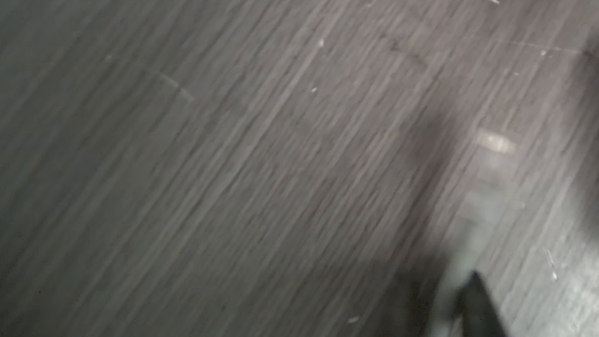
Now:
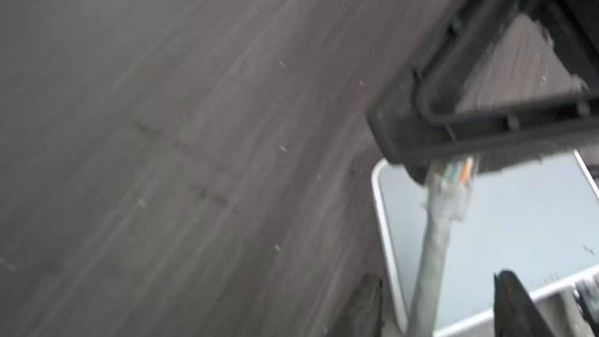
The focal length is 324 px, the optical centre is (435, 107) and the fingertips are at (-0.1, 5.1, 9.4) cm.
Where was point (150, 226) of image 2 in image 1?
[335, 77]
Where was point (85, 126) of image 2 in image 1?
out of view
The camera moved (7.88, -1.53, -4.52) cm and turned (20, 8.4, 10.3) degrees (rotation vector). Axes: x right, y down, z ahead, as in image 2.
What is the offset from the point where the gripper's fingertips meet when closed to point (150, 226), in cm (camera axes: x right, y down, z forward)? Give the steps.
Match in image 1: (335, 77)
Lens distortion: small
Without the rotation = (335, 77) rotated by (-20, -8.4, -10.3) degrees = (281, 219)
Disparity in x = 281 − 150 = 131 px
Pixels from centre = 281 − 435 = -154 px
Depth = (focal length × move right − pixels from centre × move ahead) ÷ disparity = (324 × 7.88 − (-154) × (-4.52)) ÷ 131 = (2553.12 − 696.08) ÷ 131 = 1857.04 ÷ 131 = 14.2 cm
Right of the camera ≈ -12.6 cm
Down from the camera ≈ 4.9 cm
From the fingertips = (right, down, depth) − fingertips = (-12.6, 4.9, 14.2) − (-0.1, 5.1, 9.4) = (-12.5, -0.2, 4.8) cm
Would the fingertips close on that exact spot? no
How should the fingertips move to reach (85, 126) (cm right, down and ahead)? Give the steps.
Match in image 1: out of view, so can't triangulate
Estimated depth ≈ 15.4 cm
Right of the camera = (x − centre x) × depth ÷ focal length = (85 − 435) × 15.4 ÷ 324 = -16.6 cm
Down from the camera = (y − centre y) × depth ÷ focal length = (126 − 107) × 15.4 ÷ 324 = 0.9 cm
From the fingertips = (right, down, depth) − fingertips = (-16.6, 0.9, 15.4) − (-0.1, 5.1, 9.4) = (-16.5, -4.2, 6.0) cm
Would the fingertips close on that exact spot? no
